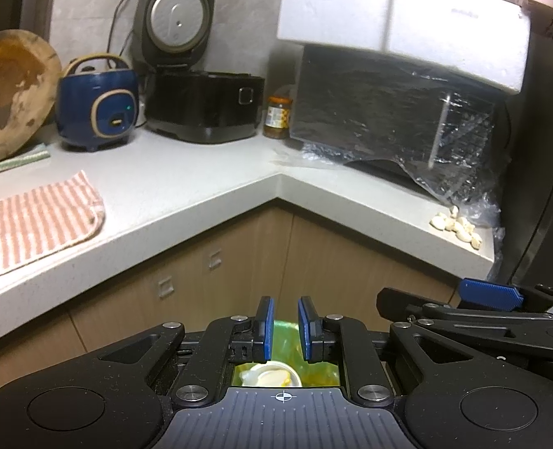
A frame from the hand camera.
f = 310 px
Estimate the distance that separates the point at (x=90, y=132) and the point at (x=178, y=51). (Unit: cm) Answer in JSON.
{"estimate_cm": 42.0}

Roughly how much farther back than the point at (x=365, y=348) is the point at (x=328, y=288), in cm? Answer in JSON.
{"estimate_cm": 55.4}

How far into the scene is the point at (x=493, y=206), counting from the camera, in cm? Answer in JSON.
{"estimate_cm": 51.5}

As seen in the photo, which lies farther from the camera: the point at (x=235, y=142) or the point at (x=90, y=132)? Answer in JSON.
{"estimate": "point at (x=235, y=142)"}

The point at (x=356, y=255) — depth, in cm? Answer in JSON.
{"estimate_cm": 56.0}

